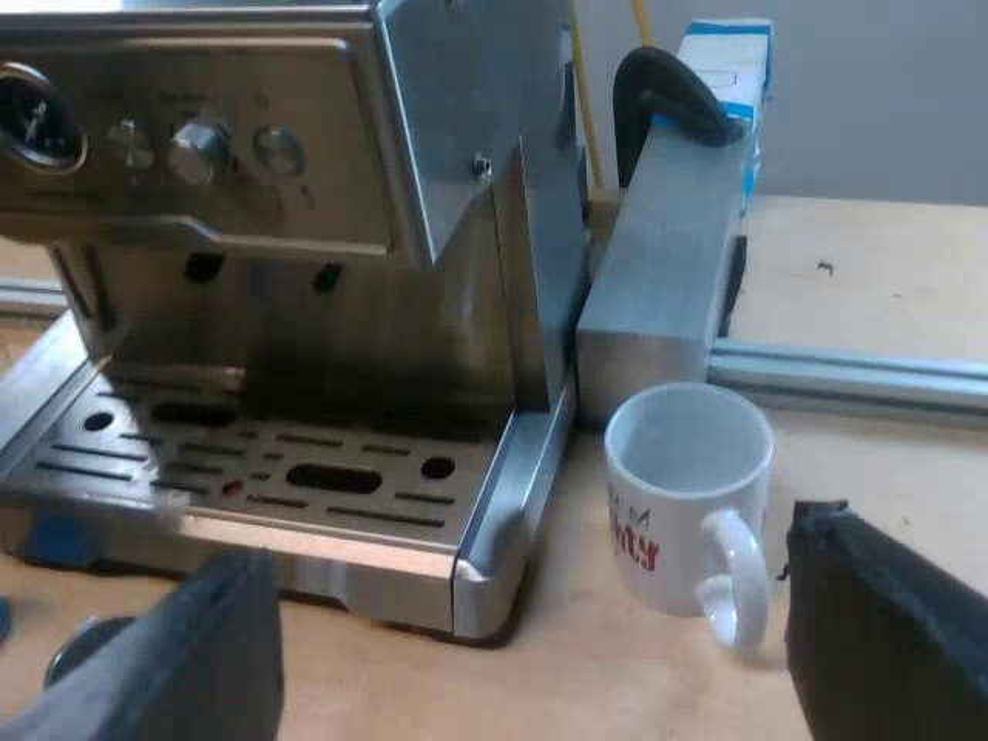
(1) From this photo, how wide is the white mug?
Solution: 75 mm.
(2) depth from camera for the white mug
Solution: 512 mm.
